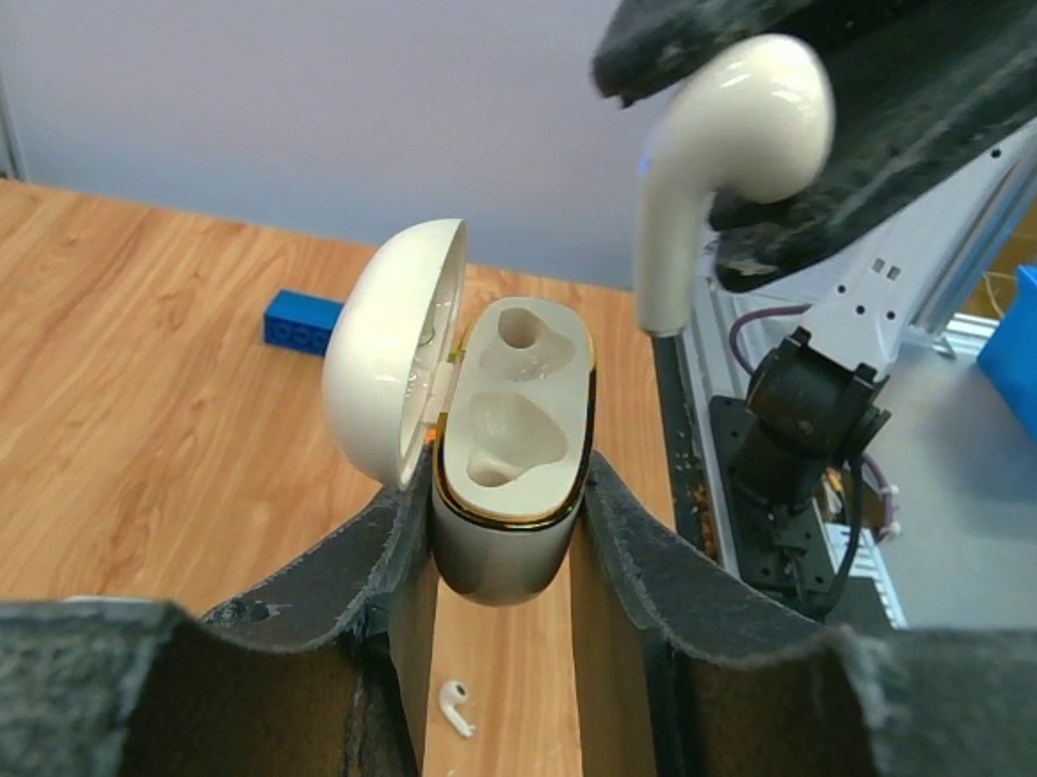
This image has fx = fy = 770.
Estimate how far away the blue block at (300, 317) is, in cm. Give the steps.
True size ≈ 4.9 cm
Endpoints: (292, 351), (307, 294)
Apparent size = sqrt((307 - 292)^2 + (351 - 294)^2) = 59 px
Distance from the camera = focal length * true size / apparent size = 770 * 4.9 / 59 = 63.9 cm
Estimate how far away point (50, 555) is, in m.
0.467
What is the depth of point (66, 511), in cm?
49.3
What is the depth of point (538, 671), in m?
0.468
